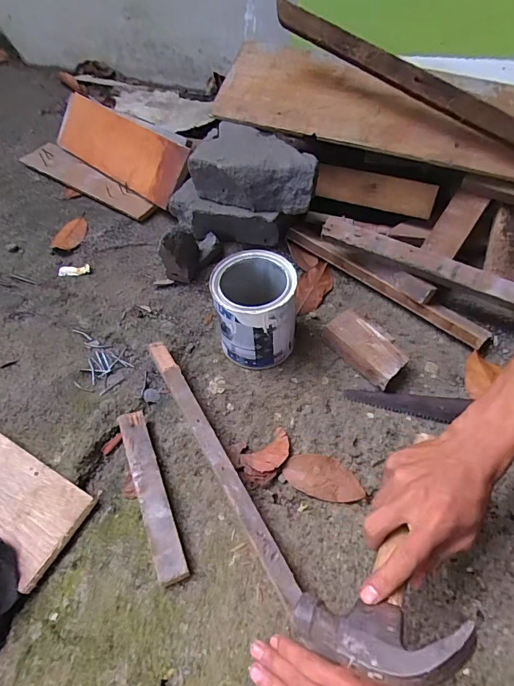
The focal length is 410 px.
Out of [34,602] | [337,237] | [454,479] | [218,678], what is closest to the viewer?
[454,479]

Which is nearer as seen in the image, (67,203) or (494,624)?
(494,624)

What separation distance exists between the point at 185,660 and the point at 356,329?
435 mm

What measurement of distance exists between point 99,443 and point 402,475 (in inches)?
15.13

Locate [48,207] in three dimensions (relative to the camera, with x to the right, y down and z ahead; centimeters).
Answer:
(-40.0, -25.9, 79.3)

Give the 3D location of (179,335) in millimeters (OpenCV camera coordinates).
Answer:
(-118, -11, 633)

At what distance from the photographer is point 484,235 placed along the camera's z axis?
2.304 ft

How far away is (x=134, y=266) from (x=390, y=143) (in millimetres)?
456

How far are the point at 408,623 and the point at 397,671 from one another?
16.6 centimetres

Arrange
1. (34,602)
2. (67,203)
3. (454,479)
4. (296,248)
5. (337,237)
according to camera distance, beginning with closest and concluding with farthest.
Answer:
(454,479), (34,602), (337,237), (296,248), (67,203)

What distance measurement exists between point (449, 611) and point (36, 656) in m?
0.419

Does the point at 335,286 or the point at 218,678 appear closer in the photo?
the point at 218,678

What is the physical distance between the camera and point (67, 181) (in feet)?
2.687

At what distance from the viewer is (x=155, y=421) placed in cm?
55.9

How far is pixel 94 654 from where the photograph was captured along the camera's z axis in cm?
41.2

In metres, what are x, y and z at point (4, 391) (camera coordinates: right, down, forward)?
(-0.358, 0.068, 0.588)

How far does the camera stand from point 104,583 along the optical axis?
447 mm

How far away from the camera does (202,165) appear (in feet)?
2.072

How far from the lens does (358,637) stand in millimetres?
302

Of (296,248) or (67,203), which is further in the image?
(67,203)

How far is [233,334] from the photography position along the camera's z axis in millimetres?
540

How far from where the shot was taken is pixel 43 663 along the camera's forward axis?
1.341ft

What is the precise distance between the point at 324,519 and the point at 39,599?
0.323 metres
